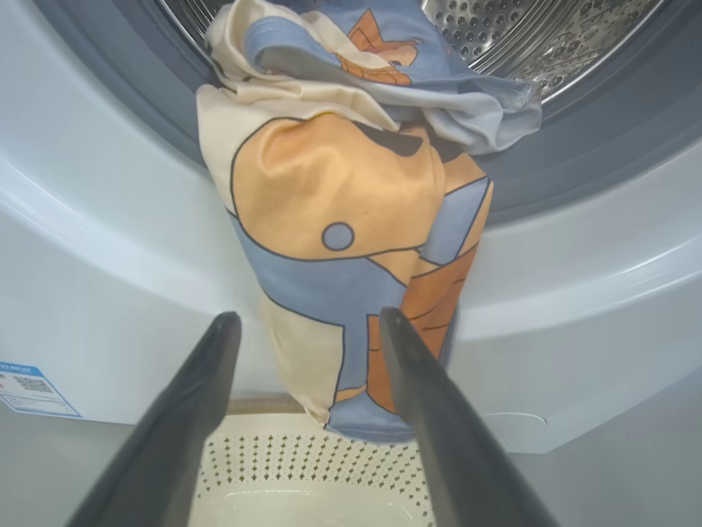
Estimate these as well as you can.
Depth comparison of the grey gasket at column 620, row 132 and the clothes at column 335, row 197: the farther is the grey gasket.
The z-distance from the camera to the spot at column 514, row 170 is 183 millimeters.
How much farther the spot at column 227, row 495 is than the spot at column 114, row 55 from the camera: 198 millimeters.
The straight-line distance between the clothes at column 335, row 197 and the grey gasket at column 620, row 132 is 136 millimeters.
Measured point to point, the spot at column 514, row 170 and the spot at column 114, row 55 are 189 millimeters apart.
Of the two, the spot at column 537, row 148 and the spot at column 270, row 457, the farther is the spot at column 270, row 457.
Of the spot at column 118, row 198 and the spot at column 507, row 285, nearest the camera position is the spot at column 118, row 198.
